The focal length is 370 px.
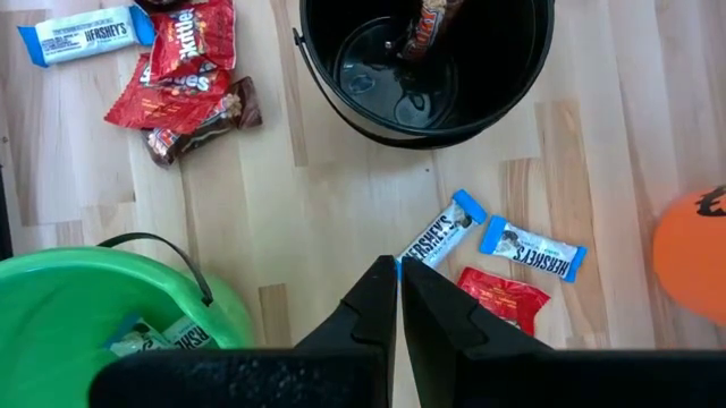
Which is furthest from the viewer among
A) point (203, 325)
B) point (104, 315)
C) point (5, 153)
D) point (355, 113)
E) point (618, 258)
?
point (618, 258)

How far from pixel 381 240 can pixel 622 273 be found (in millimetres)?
228

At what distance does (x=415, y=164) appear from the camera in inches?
12.63

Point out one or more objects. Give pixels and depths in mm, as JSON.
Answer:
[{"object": "red pack", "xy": [506, 300], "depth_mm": 316}, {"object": "brown bar", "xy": [429, 27], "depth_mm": 271}, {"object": "blue-and-white bar", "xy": [187, 333], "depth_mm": 288}]

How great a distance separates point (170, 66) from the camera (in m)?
0.280

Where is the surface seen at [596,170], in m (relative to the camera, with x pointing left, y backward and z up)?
(-0.212, -0.337, 0.034)

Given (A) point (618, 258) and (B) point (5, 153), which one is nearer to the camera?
(B) point (5, 153)

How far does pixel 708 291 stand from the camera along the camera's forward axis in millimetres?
275

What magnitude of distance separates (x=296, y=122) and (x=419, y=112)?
0.106 metres

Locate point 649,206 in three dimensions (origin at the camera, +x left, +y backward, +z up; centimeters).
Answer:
(-26.6, -34.1, 0.1)

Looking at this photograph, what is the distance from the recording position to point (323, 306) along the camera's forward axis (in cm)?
31.2

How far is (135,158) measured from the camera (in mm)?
299

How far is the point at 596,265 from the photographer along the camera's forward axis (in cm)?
33.6

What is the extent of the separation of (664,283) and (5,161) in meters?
0.561

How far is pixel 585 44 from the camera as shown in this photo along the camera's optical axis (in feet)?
1.106

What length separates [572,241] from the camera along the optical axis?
1.096ft

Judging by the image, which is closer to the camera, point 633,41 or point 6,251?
point 6,251

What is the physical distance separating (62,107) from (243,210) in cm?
16.6
